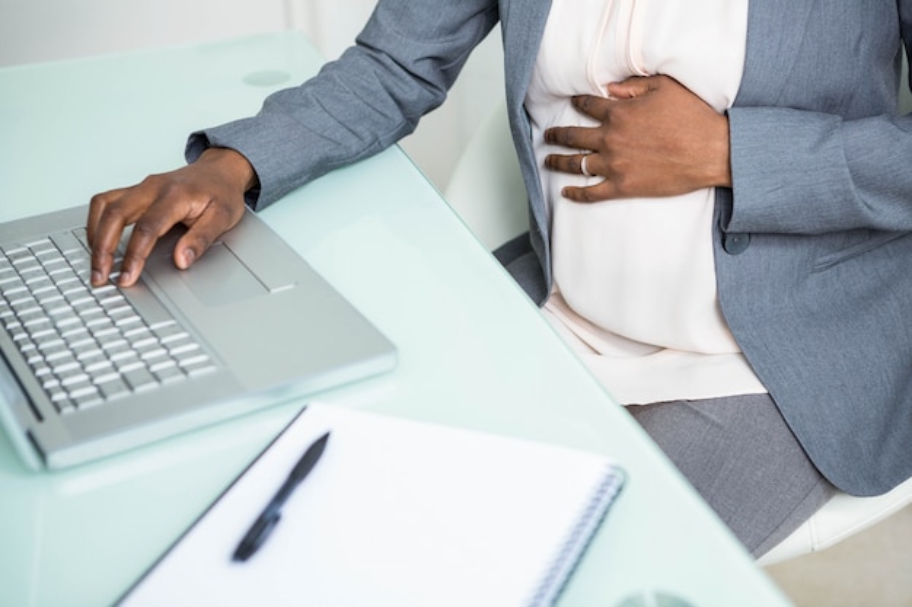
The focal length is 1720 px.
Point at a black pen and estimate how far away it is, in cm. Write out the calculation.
Pixel: (278, 501)
Opposite edges: (238, 559), (328, 433)
Apparent size = √((328 - 238)² + (559 - 433)²) = 155 px
Real size ≈ 12.0 cm
Distance from the camera = focal length × real size / apparent size = 1720 × 12.0 / 155 = 133.2 cm
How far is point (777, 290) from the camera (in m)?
1.82
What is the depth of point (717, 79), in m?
1.77
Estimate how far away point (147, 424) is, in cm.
141.6
